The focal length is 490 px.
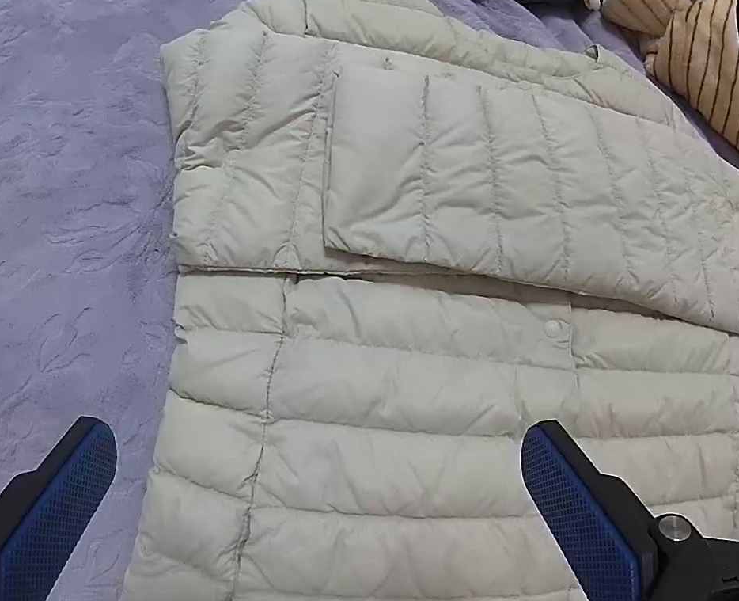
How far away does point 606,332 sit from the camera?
0.27 meters

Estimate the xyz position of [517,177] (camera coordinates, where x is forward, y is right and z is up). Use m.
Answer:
(0.266, 0.086, 0.069)

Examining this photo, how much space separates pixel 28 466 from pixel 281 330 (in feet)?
0.54

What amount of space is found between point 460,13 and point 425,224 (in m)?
0.24

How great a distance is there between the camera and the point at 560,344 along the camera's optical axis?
0.26 metres

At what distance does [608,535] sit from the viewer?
0.240 ft

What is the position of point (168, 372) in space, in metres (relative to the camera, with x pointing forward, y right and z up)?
(0.246, -0.108, -0.040)

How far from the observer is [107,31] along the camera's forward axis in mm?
306

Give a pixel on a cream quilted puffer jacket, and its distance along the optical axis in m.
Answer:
(431, 414), 0.231 m

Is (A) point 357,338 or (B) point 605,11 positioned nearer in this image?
(A) point 357,338

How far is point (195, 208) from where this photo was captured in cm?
24.6

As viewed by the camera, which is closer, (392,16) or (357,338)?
(357,338)

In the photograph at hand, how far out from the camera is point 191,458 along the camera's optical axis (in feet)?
0.69

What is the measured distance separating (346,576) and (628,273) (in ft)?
0.74

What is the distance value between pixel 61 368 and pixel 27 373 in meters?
0.02

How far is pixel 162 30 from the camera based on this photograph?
12.31 inches

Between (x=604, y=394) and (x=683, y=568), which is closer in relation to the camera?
(x=683, y=568)

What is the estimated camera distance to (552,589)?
0.21 meters
